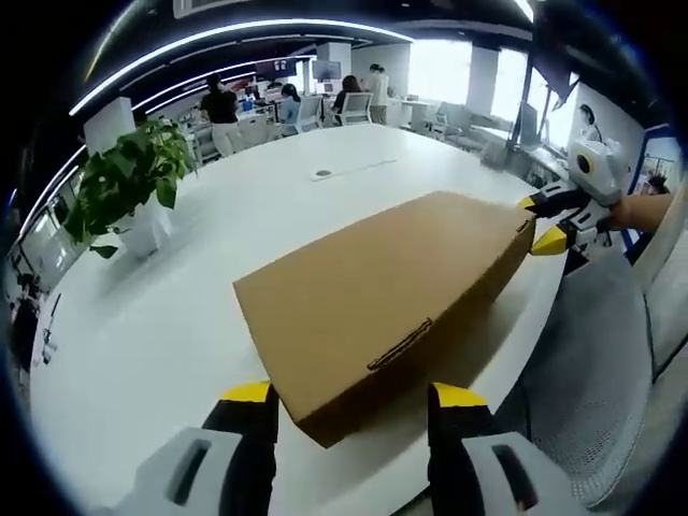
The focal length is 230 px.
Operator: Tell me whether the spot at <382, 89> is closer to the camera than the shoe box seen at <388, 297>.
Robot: No.
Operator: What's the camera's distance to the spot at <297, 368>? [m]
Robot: About 0.099 m.
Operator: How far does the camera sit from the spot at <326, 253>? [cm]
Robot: About 17.1 cm.
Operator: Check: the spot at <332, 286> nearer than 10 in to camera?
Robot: Yes.
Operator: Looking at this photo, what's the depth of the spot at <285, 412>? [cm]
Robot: About 19.9 cm.
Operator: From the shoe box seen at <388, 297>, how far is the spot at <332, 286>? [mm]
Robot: About 36 mm.
